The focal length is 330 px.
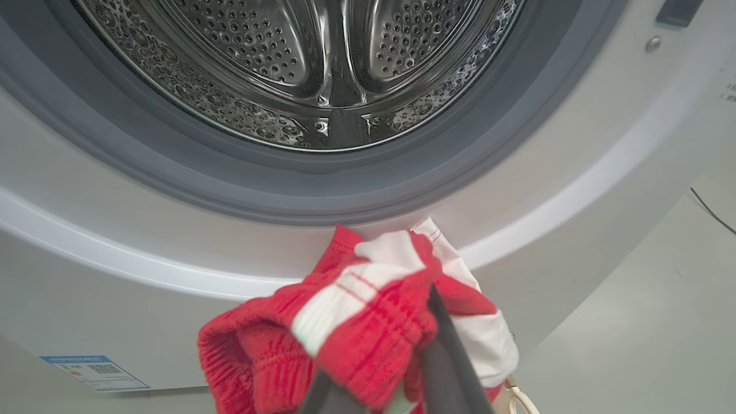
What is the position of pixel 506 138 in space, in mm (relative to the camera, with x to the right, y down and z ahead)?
(88, -43, 202)

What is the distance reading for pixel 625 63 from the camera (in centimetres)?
17.4

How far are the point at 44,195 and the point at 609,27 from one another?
34.0cm

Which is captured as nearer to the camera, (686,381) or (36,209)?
(36,209)

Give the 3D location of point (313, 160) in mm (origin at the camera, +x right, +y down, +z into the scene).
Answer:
(-42, -36, 259)

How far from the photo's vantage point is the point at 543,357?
46.6cm

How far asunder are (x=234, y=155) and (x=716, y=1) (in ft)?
0.984

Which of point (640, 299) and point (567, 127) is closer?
point (567, 127)

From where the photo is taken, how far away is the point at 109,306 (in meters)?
0.271

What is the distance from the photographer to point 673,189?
22.8cm

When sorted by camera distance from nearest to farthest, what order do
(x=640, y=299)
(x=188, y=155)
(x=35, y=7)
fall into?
(x=35, y=7)
(x=188, y=155)
(x=640, y=299)

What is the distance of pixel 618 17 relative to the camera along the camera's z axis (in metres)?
0.155

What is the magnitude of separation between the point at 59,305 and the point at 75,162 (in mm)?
149

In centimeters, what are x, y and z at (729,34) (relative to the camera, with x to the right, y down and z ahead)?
(19.2, -9.3, 15.2)

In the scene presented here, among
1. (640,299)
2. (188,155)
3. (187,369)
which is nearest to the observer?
(188,155)

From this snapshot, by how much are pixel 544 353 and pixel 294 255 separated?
0.424 meters

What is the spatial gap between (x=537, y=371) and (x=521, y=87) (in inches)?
17.14

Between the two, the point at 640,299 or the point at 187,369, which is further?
the point at 640,299

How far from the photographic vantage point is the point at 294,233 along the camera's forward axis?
257mm

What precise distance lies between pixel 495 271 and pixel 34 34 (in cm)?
33.2

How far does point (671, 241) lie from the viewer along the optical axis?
0.669m

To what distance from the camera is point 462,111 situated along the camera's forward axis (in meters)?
0.223

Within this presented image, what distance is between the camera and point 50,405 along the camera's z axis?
15.34 inches
